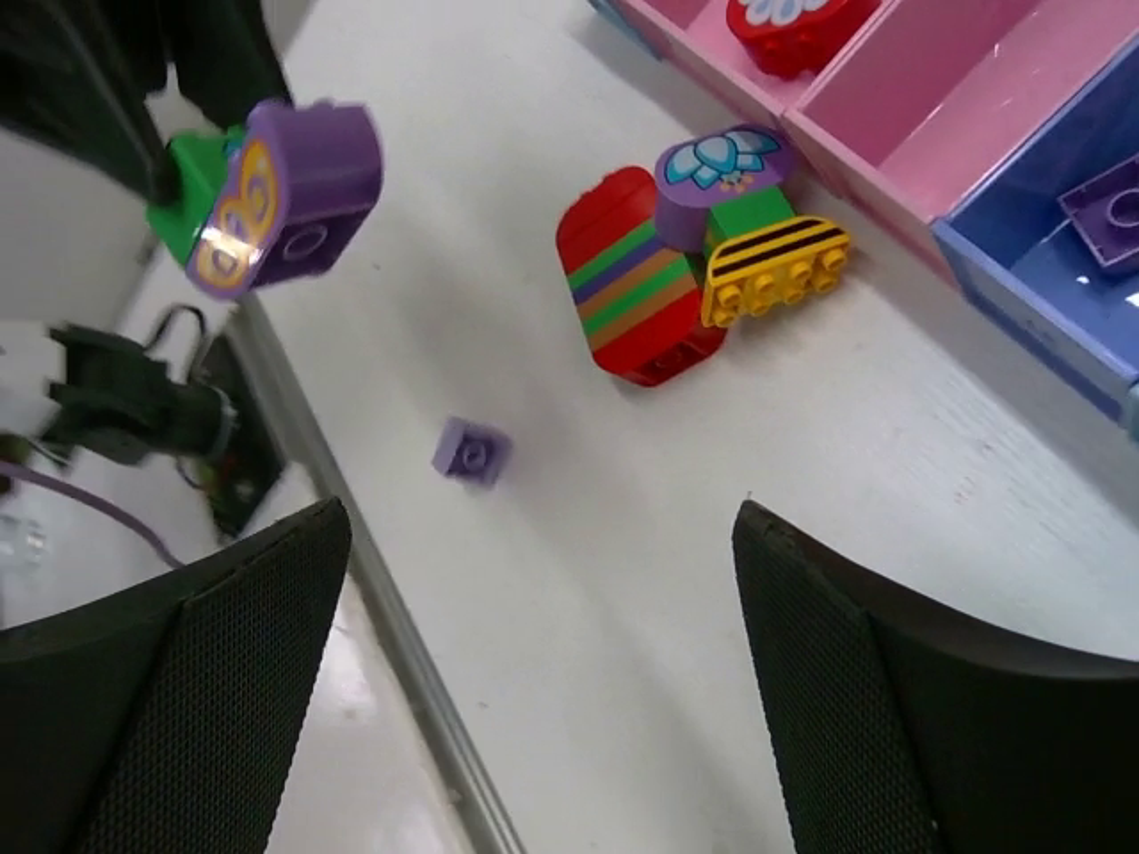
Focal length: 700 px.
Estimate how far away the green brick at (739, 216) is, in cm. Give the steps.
Actual size ≈ 3.6 cm
Opposite edges: (707, 231), (785, 197)
Size in pixels = √((785 − 707)² + (231 − 197)²) = 85 px
Distance = focal length × actual size / size in pixels = 700 × 3.6 / 85 = 29.6 cm
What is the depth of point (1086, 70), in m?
0.27
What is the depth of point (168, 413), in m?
0.54
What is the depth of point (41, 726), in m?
0.06
